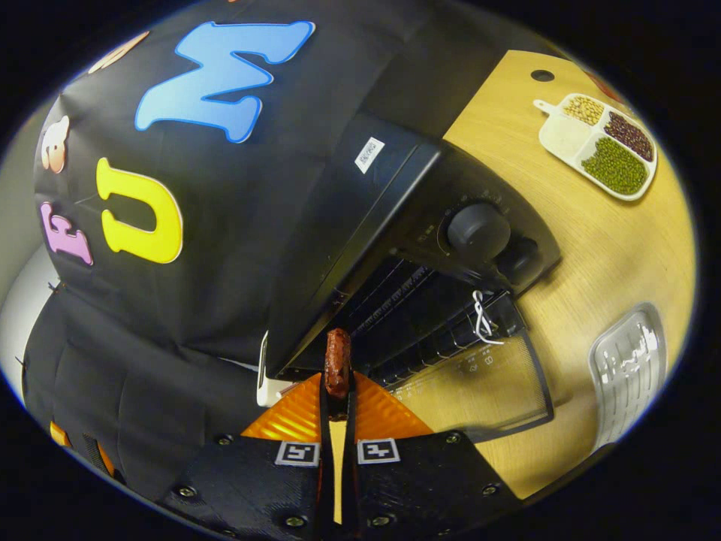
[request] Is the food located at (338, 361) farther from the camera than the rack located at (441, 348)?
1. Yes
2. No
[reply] 2
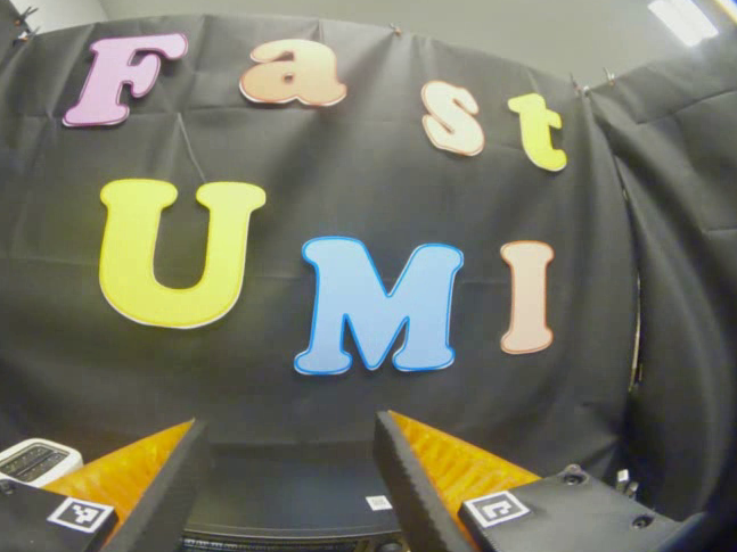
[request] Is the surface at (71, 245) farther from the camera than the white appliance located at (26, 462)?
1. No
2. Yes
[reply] 2
